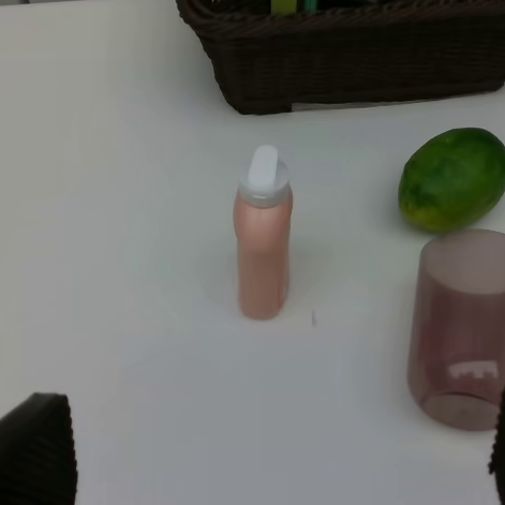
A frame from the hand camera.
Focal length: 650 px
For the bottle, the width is 3.0 centimeters.
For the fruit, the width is 7.7 centimeters.
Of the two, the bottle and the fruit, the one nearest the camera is the bottle.
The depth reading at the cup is 33.7 centimeters.
